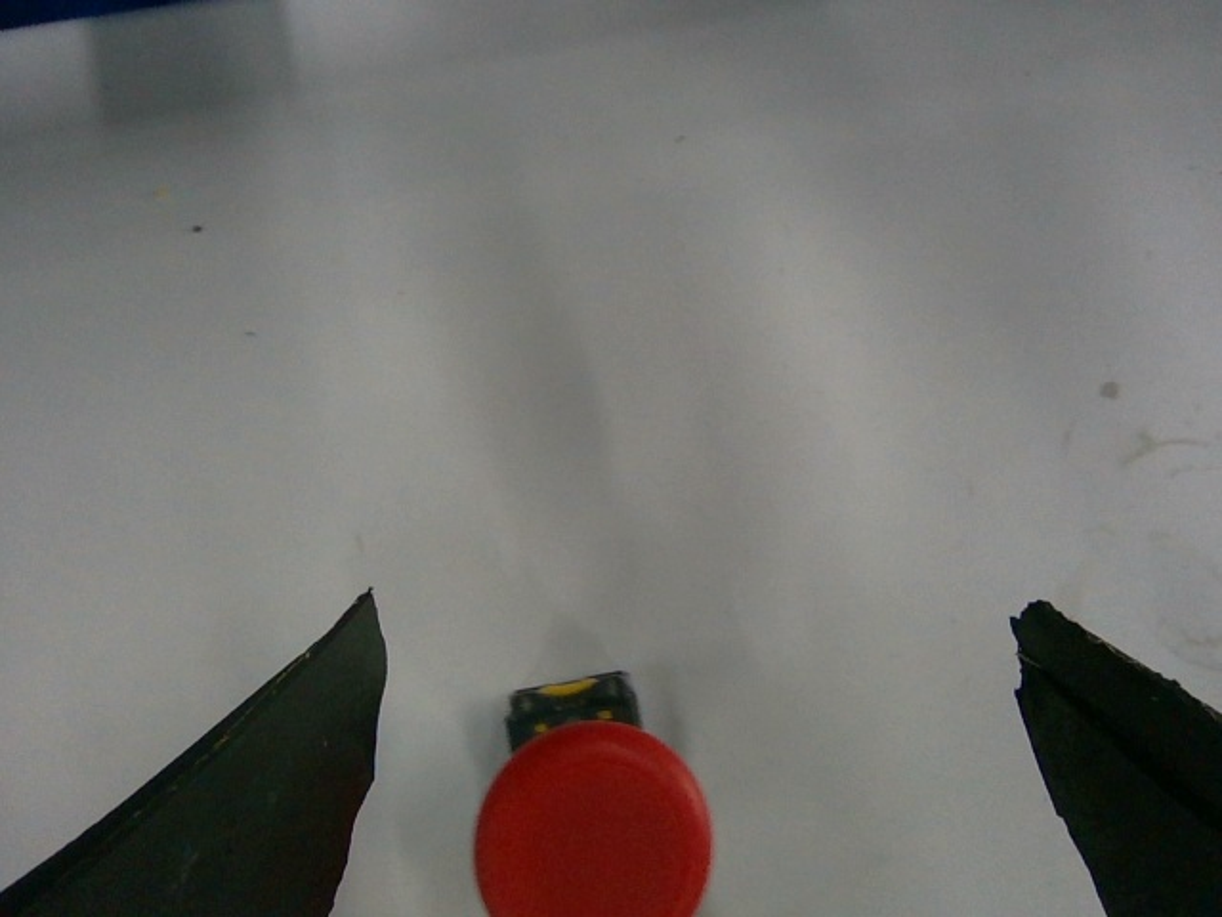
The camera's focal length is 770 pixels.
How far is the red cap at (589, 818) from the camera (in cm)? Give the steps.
Actual size ≈ 3.7 cm
Endpoints: (478, 818), (711, 818)
Apparent size = 711 − 478 = 233 px
Distance from the camera = focal length × actual size ÷ apparent size = 770 × 3.7 ÷ 233 = 12.2 cm
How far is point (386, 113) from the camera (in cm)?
21.8
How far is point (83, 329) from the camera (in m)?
0.204
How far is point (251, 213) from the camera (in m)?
0.212
